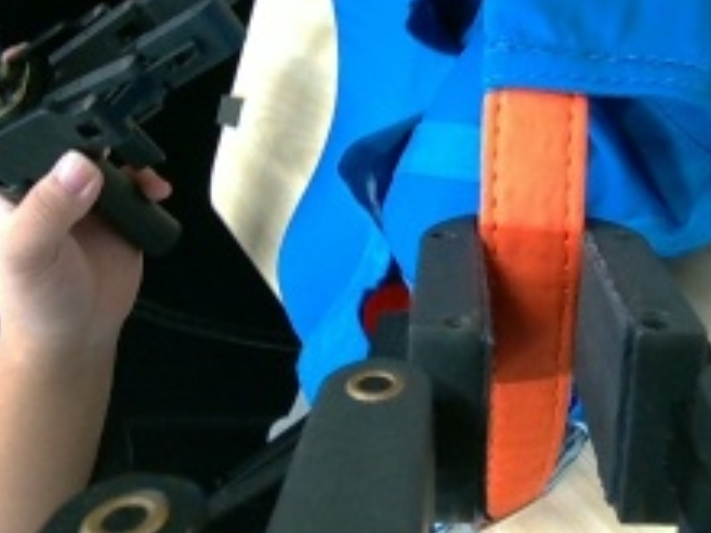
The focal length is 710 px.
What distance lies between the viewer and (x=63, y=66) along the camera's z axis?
13.49 inches

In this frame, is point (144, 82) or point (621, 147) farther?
point (144, 82)

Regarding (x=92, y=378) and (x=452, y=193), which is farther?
(x=92, y=378)

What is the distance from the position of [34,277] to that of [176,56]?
0.12 metres

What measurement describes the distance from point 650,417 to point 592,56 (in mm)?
47

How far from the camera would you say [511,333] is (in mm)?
103

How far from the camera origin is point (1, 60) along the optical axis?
0.34 m

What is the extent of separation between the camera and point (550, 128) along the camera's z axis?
9.2 cm

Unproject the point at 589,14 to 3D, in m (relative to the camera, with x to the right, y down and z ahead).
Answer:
(0.031, -0.034, 0.089)

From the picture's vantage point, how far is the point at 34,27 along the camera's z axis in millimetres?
1116

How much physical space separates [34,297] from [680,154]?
1.023 feet

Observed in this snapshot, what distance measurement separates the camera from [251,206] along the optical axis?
42.5cm

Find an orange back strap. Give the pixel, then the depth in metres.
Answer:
(530, 167), 0.094 metres

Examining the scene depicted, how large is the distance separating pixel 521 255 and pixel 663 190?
0.03 meters

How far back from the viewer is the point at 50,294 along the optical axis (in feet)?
1.14

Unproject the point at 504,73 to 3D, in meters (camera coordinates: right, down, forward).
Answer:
(0.020, -0.026, 0.090)

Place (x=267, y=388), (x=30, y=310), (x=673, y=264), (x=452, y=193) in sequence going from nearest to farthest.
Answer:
(x=452, y=193), (x=673, y=264), (x=30, y=310), (x=267, y=388)

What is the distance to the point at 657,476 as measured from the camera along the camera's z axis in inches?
2.99
